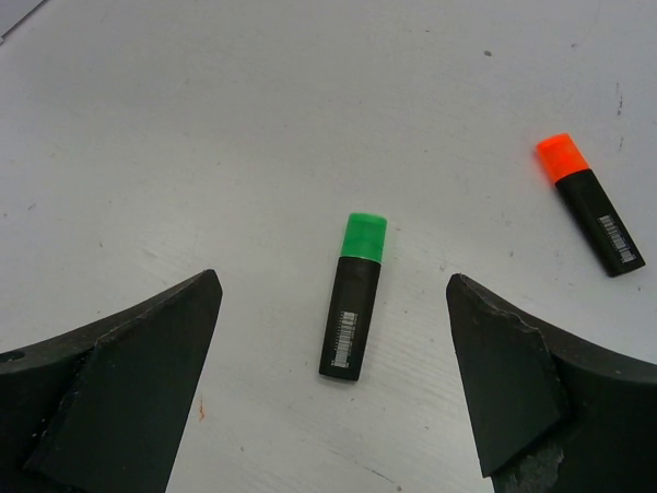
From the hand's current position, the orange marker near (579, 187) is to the right.
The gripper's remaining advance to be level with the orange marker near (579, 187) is 0.13 metres.
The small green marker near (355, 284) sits 0.12 metres from the gripper's fingertips.
